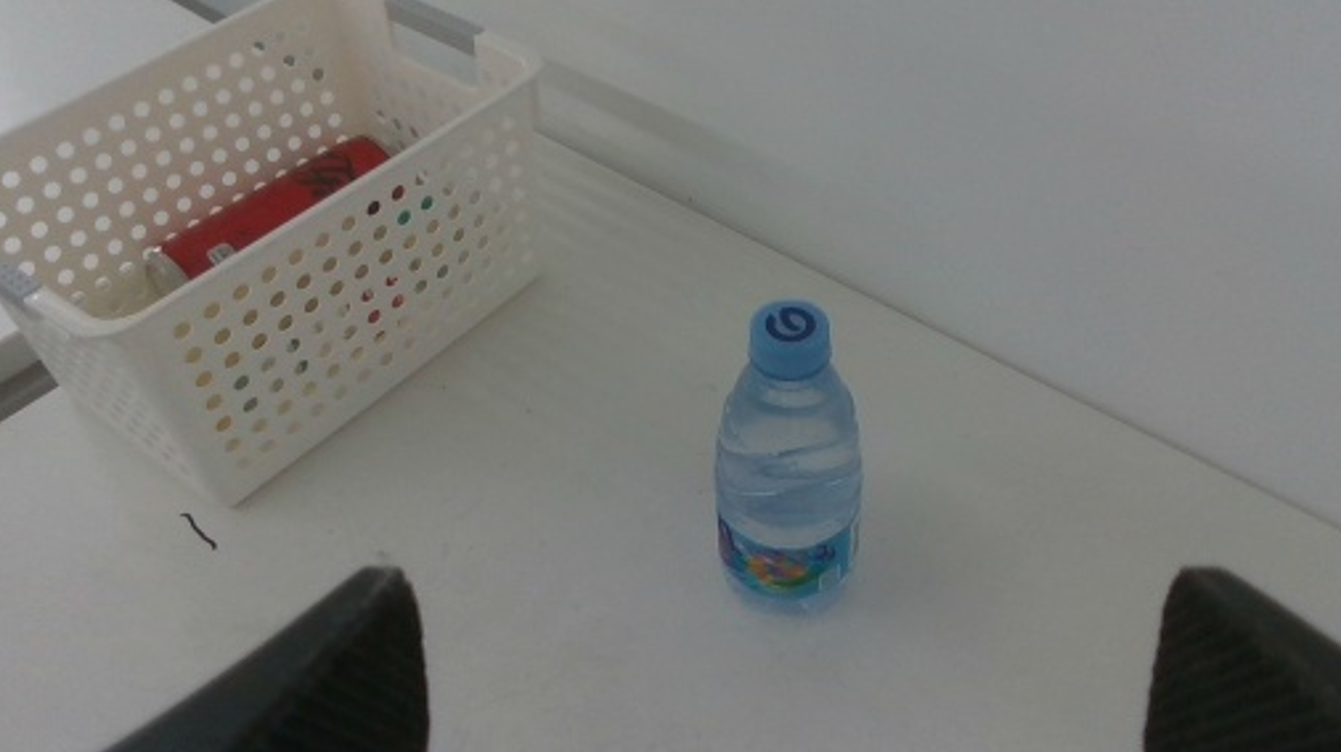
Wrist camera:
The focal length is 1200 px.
[request] is the bottle at pixel (791, 480) thinner than 10cm across
(A) Yes
(B) No
[reply] (A)
[request] From this vantage point, how far off is the bottle at pixel (791, 480)?
(A) 47.8cm
(B) 30.5cm
(C) 74.9cm
(D) 19.4cm
[reply] (A)
[request] Give the 3D distance separating the red can at pixel (178, 255) and the bottle at pixel (791, 480).
(A) 61.4cm
(B) 39.9cm
[reply] (B)
